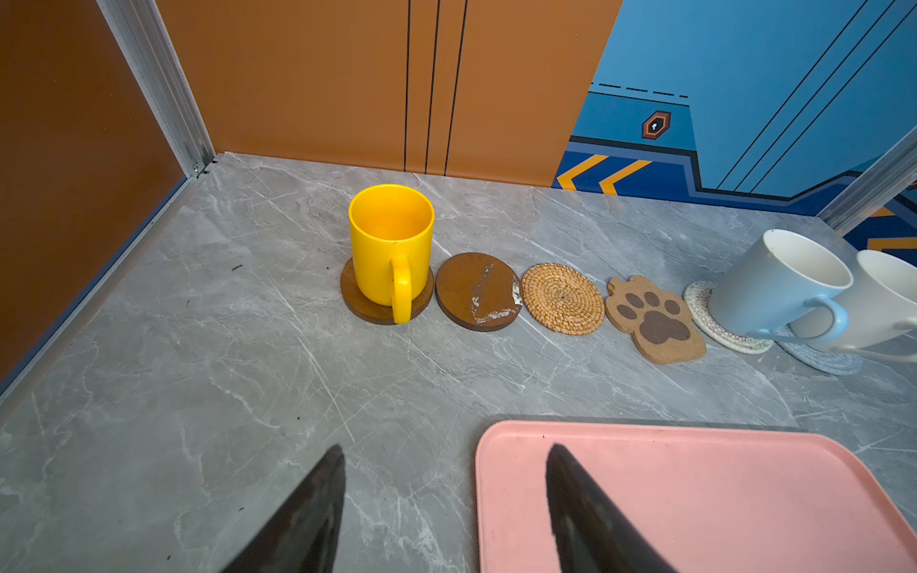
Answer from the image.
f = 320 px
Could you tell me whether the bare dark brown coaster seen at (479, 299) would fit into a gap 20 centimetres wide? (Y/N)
Y
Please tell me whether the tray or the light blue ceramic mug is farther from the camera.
the light blue ceramic mug
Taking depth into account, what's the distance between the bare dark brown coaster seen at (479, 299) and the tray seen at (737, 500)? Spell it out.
twenty-nine centimetres
